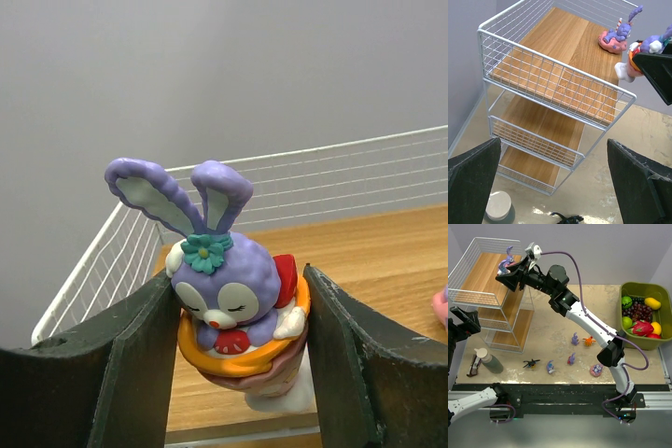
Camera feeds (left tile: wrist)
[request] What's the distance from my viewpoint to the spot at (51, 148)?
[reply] It's 48.2 centimetres away.
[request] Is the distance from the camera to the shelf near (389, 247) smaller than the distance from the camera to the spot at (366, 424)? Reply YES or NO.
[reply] NO.
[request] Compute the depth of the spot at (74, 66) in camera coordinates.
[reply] 44.7 centimetres, roughly.
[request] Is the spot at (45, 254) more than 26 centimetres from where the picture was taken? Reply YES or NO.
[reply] YES.
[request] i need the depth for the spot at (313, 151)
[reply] 30.4 centimetres.
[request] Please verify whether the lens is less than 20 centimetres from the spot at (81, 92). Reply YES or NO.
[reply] NO.
